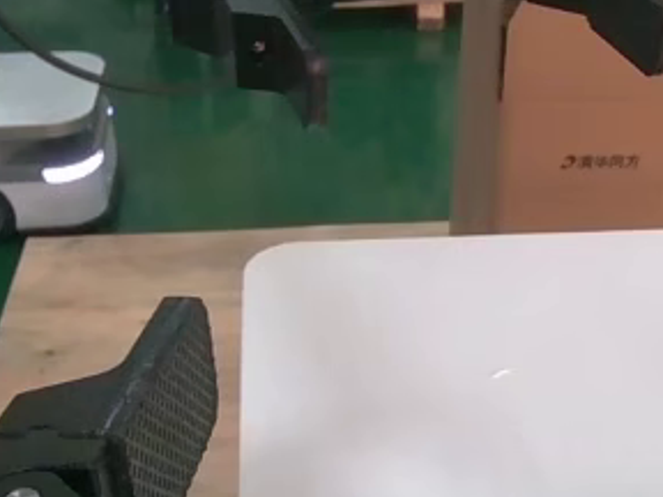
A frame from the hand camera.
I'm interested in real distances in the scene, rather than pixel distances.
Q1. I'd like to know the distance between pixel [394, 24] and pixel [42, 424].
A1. about 336 cm

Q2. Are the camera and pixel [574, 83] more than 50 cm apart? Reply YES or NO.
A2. YES

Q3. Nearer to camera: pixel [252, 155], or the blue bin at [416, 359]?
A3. I can't see the blue bin here.

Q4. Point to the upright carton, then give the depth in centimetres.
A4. [588, 127], 123 cm

